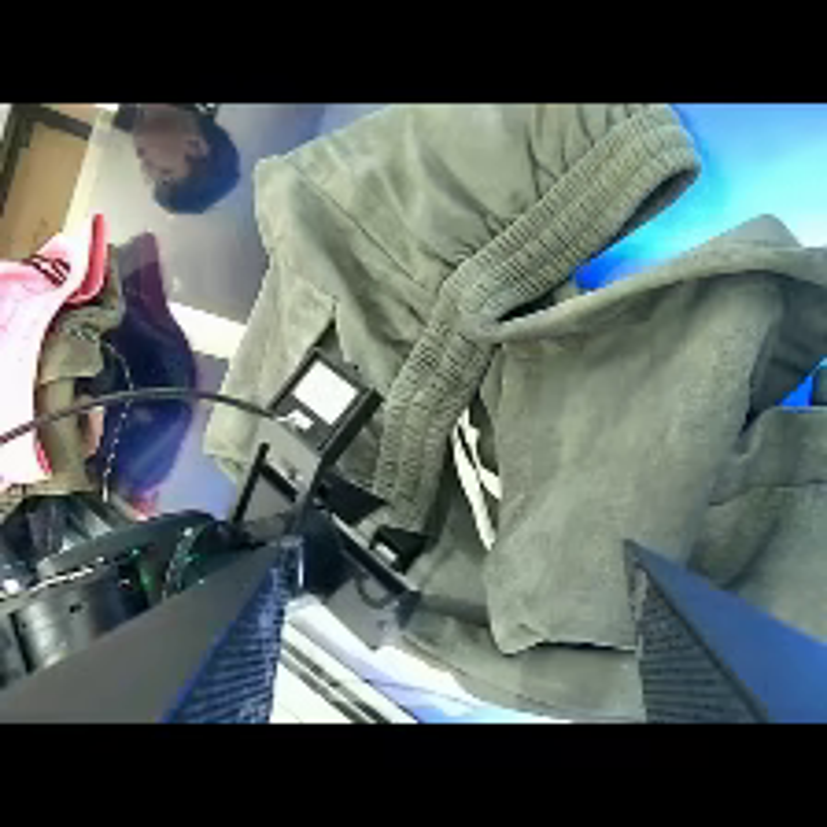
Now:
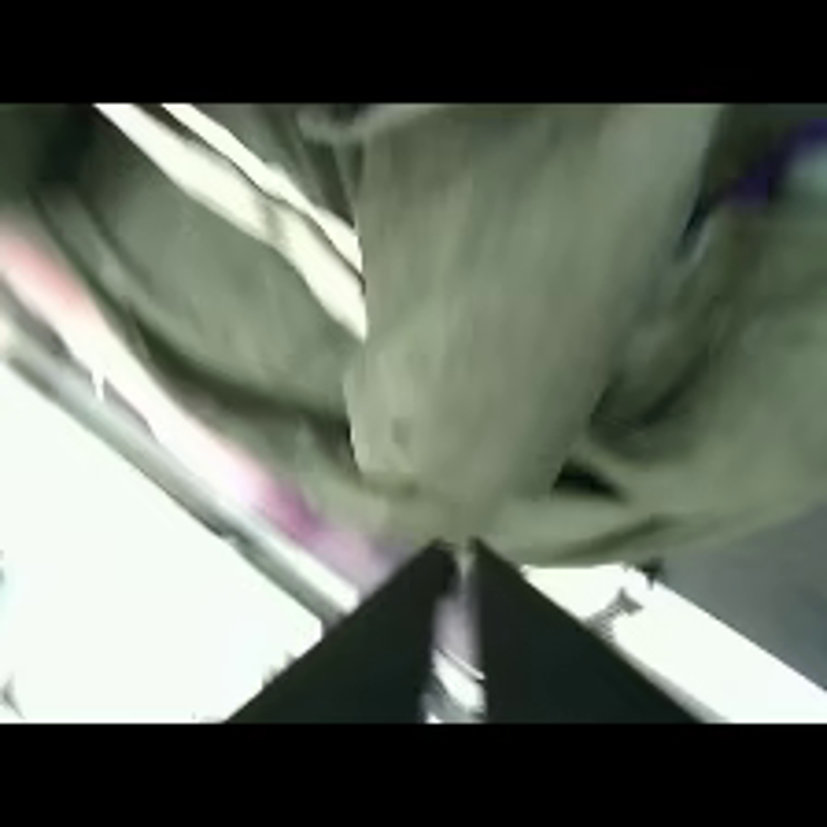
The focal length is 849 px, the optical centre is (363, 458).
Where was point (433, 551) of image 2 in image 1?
on the gripper
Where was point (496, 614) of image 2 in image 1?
on the gripper
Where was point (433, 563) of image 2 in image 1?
on the gripper
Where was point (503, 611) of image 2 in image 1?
on the gripper
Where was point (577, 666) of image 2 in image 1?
on the gripper
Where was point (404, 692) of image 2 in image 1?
on the gripper
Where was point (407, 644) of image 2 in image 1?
on the gripper
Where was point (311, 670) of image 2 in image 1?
on the gripper
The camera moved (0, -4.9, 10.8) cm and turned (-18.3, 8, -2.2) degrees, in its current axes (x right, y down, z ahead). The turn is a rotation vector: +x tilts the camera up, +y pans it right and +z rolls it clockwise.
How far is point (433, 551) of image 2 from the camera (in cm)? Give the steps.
In image 1: it moves with the camera, so can't triangulate
Estimated depth: about 16.0 cm
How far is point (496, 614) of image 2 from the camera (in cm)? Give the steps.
In image 1: it moves with the camera, so can't triangulate
Estimated depth: about 13.2 cm
